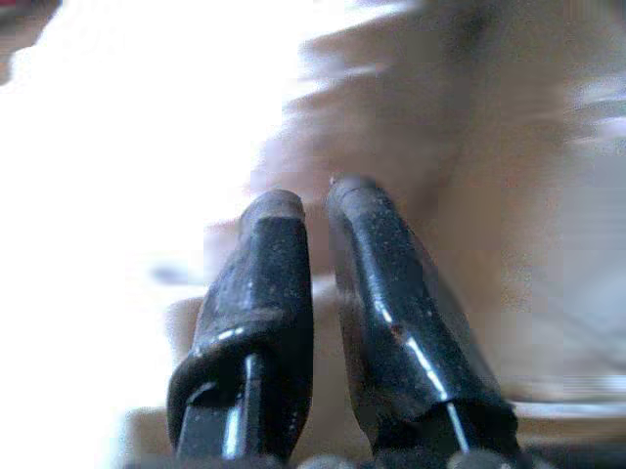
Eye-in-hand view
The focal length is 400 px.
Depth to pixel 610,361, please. 25.3cm.
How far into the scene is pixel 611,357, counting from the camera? 25.3cm.
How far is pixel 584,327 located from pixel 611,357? 2.3cm.
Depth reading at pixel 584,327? 26.0cm.
